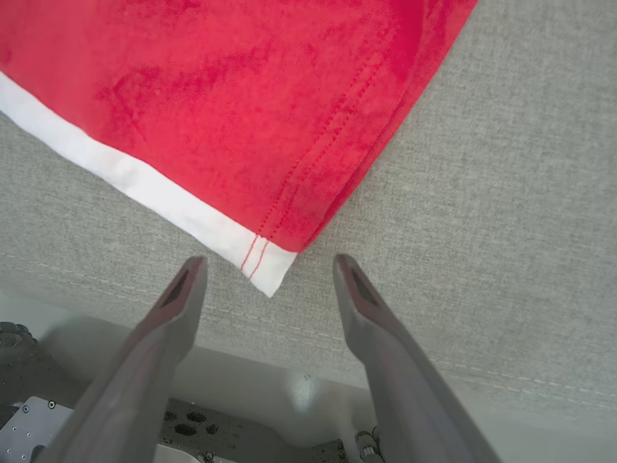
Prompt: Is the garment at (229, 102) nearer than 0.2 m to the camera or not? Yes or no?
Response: yes

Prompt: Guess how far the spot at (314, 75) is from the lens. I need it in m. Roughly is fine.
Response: 0.11 m

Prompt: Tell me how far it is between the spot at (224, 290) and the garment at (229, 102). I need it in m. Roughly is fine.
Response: 0.08 m

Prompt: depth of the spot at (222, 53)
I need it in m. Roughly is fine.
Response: 0.11 m

